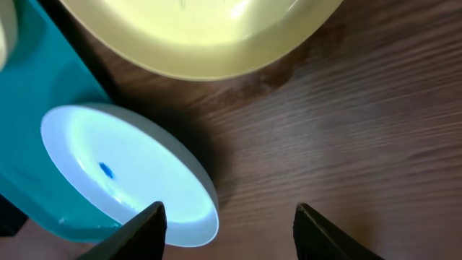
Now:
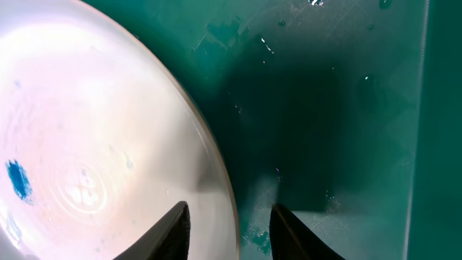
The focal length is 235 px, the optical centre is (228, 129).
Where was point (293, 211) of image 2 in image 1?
on the gripper
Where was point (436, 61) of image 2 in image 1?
[103, 86]
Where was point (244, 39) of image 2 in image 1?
[50, 90]
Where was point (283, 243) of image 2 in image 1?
on the gripper
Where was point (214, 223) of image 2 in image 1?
[87, 158]
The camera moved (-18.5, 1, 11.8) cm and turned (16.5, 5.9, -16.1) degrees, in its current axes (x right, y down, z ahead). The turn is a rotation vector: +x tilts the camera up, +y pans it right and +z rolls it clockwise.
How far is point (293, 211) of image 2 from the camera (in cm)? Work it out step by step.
Match in image 1: it moves with the camera, so can't triangulate
Estimated depth ≈ 10.0 cm
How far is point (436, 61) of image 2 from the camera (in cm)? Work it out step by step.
Match in image 1: (103, 86)
Lens distortion: small
Without the rotation = (103, 86) rotated by (-16.5, -5.9, 16.1) degrees = (83, 116)
Disparity in x = 83 − 436 = -353 px
Pixels from centre = 83 − 228 = -145 px
Depth = (focal length × move right − pixels from centre × move ahead) / disparity = (235 × (-18.5) − (-145) × 11.8) / (-353) = (-4347.5 − (-1711)) / (-353) = -2636.5 / (-353) = 7.5 cm
